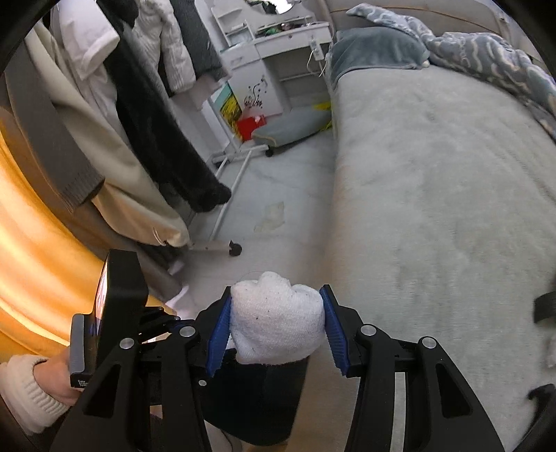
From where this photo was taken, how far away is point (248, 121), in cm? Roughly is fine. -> around 131cm
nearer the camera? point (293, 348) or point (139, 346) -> point (139, 346)
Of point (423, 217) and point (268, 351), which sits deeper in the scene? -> point (423, 217)
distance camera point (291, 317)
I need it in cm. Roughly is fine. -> around 11cm
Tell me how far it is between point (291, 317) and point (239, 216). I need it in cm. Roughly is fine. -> around 85cm
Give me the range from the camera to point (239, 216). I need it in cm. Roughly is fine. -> around 93cm
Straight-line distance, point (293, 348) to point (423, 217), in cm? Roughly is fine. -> around 15cm
